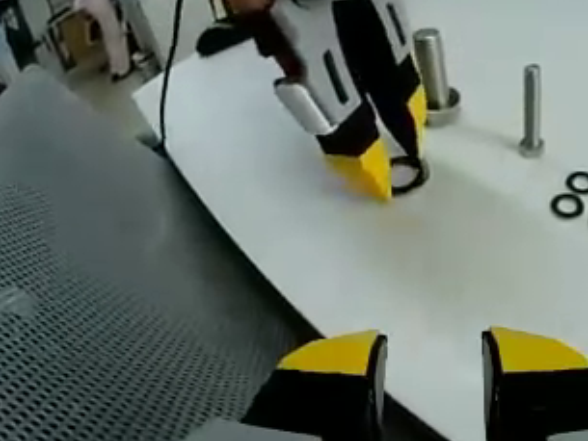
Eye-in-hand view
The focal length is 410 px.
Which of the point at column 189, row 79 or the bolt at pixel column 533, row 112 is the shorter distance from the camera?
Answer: The bolt at pixel column 533, row 112
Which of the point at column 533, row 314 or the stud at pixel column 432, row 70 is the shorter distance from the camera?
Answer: The point at column 533, row 314
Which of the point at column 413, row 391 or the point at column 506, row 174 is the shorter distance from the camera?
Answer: The point at column 413, row 391
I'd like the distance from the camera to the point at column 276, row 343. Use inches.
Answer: 8 inches
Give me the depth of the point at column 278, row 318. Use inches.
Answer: 9 inches
